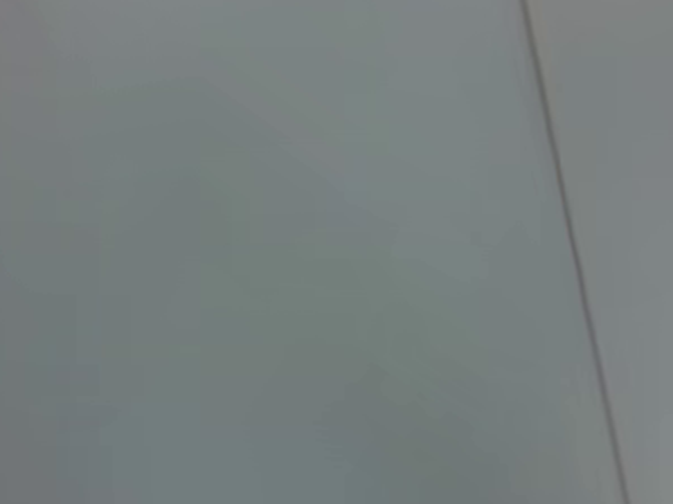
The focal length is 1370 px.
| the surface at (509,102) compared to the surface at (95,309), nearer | the surface at (95,309) |
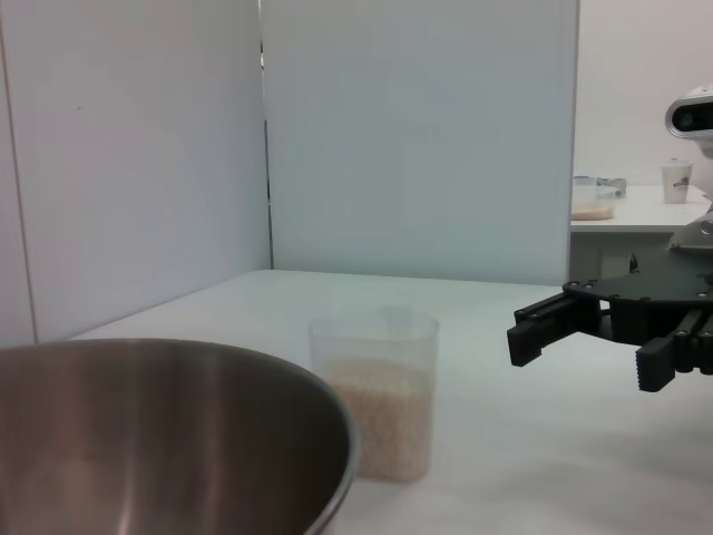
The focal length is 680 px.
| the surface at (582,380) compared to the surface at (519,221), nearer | the surface at (582,380) |
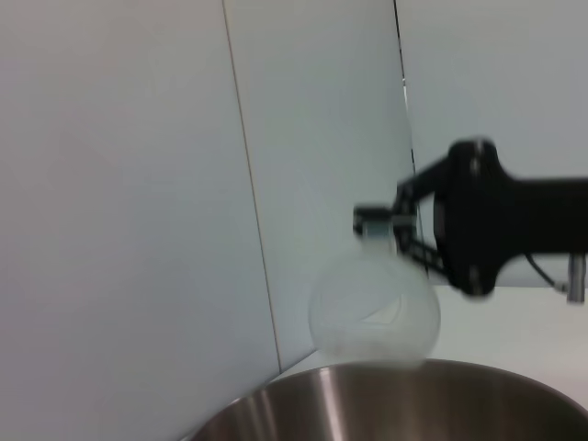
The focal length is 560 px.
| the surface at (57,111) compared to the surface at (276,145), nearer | the surface at (57,111) |
